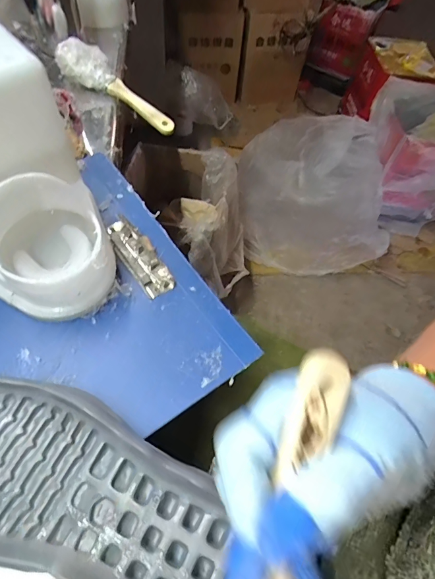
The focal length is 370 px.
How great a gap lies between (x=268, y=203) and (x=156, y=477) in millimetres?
978

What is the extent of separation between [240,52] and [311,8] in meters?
0.284

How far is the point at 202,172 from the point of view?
1.008m

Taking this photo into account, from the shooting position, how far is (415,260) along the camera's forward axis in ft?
4.513

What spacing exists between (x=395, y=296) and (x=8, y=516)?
49.10 inches

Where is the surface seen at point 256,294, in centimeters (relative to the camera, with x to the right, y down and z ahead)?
(12.5, 1.6, 119.3)

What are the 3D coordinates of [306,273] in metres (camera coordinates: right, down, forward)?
(0.296, -0.054, 1.251)

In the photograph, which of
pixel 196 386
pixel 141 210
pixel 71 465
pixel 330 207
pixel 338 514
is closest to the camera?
pixel 338 514

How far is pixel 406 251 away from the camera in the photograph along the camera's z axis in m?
1.389

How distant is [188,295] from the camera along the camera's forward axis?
374 millimetres

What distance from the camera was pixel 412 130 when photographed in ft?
3.880

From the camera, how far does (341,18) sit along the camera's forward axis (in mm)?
1495

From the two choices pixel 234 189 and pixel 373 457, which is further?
pixel 234 189

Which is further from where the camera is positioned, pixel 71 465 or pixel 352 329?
pixel 352 329

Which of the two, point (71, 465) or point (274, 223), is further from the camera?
point (274, 223)

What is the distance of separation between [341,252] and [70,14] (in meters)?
0.991

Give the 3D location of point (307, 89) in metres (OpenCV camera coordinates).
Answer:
(0.447, -0.997, 1.862)

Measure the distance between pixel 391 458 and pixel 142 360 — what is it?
0.224 m

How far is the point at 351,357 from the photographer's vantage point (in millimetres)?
1153

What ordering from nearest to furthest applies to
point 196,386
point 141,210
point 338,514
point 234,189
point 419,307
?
point 338,514 < point 196,386 < point 141,210 < point 234,189 < point 419,307

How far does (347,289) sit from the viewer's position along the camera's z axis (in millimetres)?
1228

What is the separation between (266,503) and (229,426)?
0.032 m

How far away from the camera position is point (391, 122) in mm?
1196
